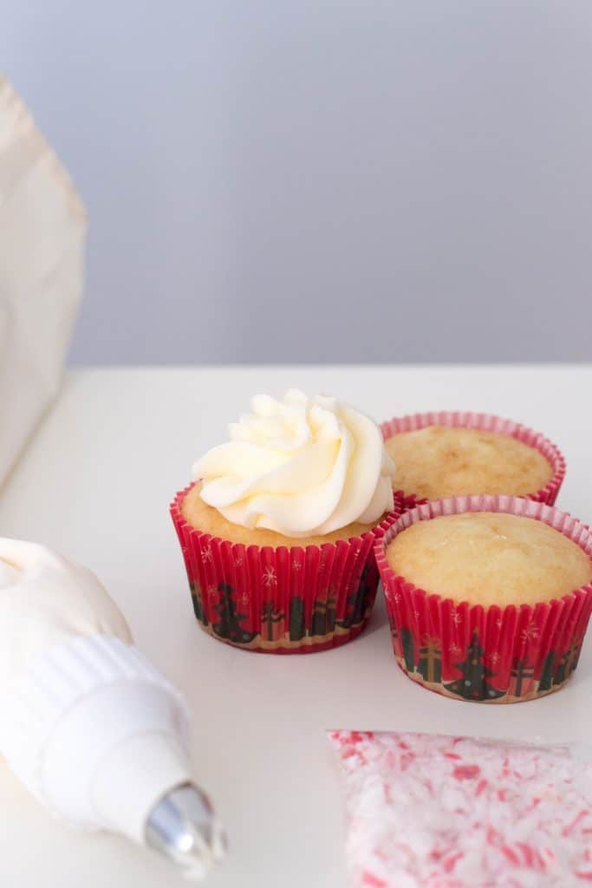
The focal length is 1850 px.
(1) am i right that the golden brown cupcake top at pixel column 465, row 463 is further from camera than the metal piping tip at pixel column 186, row 831
Yes or no?
Solution: yes
(2) What is the distance between the surface at column 114, row 402 and the red cupcake liner at pixel column 281, row 588, measured point to point? Use a full sentence.
Solution: The distance of the surface at column 114, row 402 from the red cupcake liner at pixel column 281, row 588 is about 8.1 inches.
(3) Depth estimate for the cupcake at pixel column 288, row 525, please. Use a full sentence.
Solution: From where the picture was taken, the cupcake at pixel column 288, row 525 is about 21.4 inches away.
